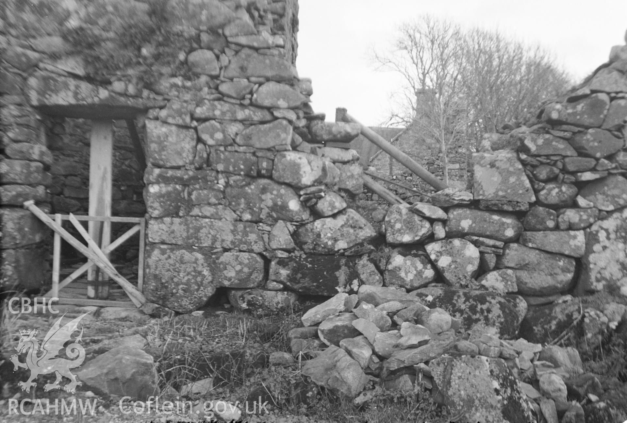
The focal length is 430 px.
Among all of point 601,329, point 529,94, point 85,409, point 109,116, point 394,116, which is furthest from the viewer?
point 394,116

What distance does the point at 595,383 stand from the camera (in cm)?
307

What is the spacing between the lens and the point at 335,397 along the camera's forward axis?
3020mm

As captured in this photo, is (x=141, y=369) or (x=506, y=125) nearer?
(x=141, y=369)

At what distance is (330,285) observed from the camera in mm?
4328

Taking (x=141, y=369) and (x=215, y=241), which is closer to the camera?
(x=141, y=369)

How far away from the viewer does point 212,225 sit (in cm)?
429

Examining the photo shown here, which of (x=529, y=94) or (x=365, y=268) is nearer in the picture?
(x=365, y=268)

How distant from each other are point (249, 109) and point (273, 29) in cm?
90

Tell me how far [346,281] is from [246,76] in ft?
7.57

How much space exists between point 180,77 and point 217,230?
157 centimetres

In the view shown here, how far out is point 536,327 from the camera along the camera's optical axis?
404cm

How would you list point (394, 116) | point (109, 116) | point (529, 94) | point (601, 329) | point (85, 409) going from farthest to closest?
point (394, 116) > point (529, 94) > point (109, 116) > point (601, 329) > point (85, 409)

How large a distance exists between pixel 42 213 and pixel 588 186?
5.46 metres

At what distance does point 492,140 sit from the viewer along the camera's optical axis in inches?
189

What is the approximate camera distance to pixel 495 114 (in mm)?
6449

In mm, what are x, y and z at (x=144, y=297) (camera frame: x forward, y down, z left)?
(4340, 871, 1715)

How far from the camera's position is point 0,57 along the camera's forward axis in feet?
13.2

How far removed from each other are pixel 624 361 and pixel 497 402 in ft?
4.67

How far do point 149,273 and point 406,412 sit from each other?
2716mm

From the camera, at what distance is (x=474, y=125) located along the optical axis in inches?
296

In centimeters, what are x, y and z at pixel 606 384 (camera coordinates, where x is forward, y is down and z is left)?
(315, 127, -216)

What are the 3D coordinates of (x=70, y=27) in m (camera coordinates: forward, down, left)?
(4.10, -1.76, 2.33)
